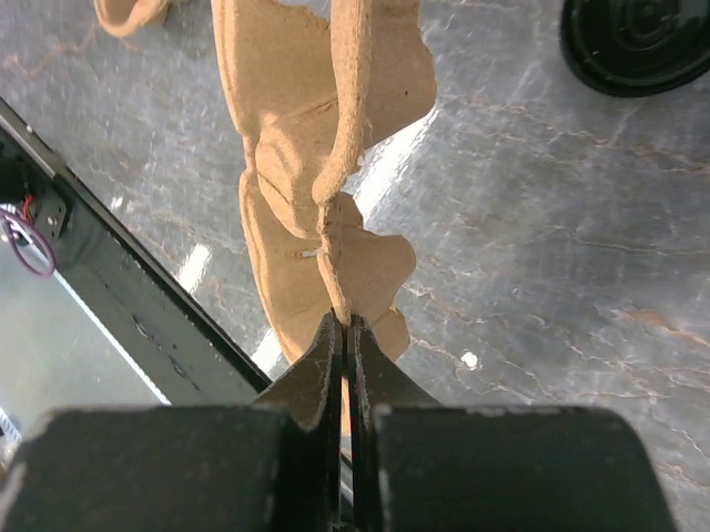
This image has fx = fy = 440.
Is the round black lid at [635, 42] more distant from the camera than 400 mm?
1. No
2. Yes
1. No
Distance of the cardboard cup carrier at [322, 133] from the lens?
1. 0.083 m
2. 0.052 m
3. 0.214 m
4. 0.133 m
4. 0.133 m
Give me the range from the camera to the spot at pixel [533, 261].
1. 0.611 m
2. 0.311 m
2. 0.311 m
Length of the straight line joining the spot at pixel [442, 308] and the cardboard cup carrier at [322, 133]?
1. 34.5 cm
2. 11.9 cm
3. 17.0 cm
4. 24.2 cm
4. 24.2 cm
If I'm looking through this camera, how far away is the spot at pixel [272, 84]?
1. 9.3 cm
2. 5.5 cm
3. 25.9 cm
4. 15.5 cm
4. 15.5 cm
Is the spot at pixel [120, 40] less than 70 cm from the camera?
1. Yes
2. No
1. Yes
